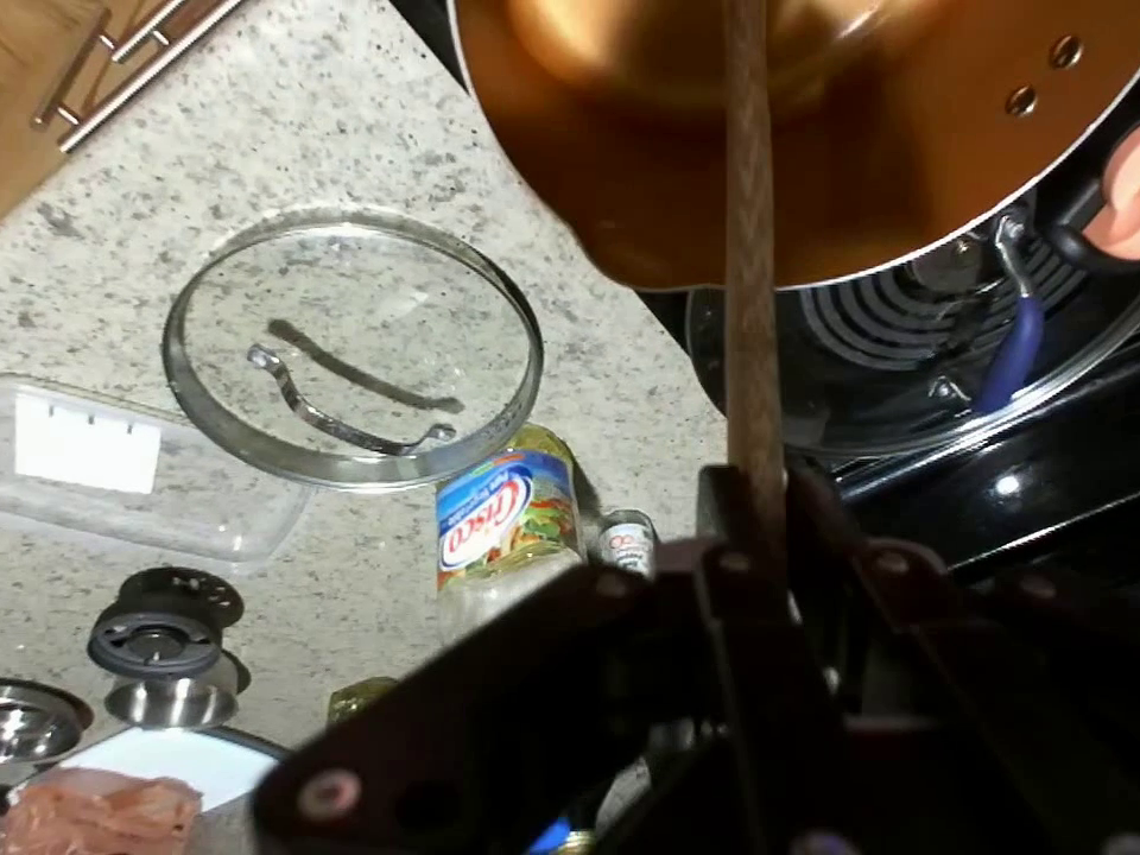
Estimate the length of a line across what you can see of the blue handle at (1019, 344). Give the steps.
True size ≈ 6.5 cm
Edge pixels: (990, 412), (1039, 301)
Size in the image = √((1039 - 990)² + (412 - 301)²) = 121 px
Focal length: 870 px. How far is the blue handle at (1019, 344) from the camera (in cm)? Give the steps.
Distance = focal length · true size / size in the image = 870 · 6.5 / 121 = 46.7 cm
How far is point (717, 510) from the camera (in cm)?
15.1
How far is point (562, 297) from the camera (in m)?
0.550
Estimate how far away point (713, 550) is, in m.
0.132
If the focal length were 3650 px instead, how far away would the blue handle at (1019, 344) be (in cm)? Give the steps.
Distance = focal length · true size / size in the image = 3650 · 6.5 / 121 = 196.1 cm
